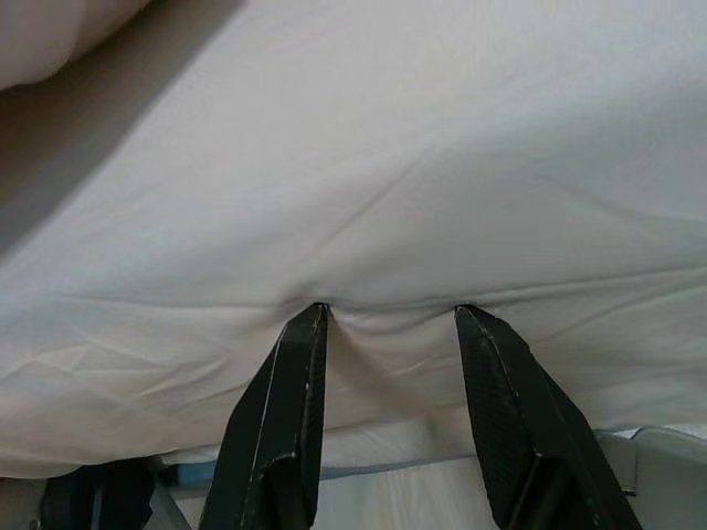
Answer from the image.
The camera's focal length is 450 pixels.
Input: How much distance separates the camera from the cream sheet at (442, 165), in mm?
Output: 79 millimeters
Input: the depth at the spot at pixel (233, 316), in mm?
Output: 107 millimeters
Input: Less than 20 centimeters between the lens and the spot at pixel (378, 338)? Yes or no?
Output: yes
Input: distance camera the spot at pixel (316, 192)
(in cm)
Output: 8.7 centimeters
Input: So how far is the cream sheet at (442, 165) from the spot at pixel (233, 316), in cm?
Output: 6.1 centimeters
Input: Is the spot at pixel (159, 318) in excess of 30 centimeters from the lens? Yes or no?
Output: no
